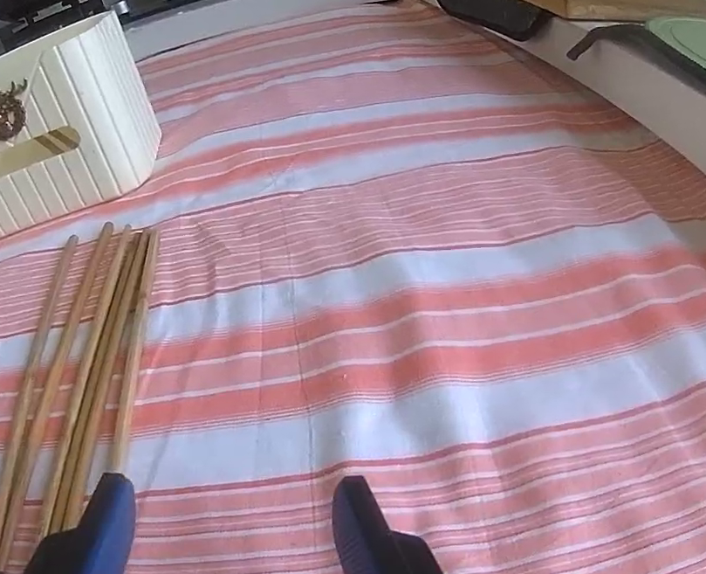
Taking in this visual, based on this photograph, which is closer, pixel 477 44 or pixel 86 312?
pixel 86 312

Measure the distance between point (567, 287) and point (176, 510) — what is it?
19.2 centimetres

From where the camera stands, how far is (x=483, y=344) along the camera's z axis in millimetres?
216

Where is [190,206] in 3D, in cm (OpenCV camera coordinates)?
(-10.4, -5.4, 33.7)

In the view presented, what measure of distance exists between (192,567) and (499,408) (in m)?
0.123

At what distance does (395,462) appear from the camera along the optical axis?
18.0 centimetres

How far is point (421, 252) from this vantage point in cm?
26.6

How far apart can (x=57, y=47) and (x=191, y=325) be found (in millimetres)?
216

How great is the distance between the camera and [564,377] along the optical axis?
0.198m

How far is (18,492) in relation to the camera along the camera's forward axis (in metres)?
0.177

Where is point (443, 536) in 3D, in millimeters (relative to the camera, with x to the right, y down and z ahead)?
(32, 77, 156)

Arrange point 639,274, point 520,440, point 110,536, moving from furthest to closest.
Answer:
1. point 639,274
2. point 520,440
3. point 110,536

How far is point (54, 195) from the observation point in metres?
0.350

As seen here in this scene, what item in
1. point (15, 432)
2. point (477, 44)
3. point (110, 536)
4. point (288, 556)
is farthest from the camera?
point (477, 44)

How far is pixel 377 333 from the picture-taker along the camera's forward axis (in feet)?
0.747

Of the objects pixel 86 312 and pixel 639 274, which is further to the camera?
pixel 86 312

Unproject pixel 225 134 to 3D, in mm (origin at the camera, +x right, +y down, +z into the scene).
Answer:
(-96, -123, 406)

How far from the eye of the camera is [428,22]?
0.620 metres

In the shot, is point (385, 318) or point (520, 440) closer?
point (520, 440)

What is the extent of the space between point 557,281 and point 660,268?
0.059m

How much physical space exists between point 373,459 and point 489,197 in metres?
0.176

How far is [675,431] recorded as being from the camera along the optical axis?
0.565 feet

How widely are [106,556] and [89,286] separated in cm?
23.0
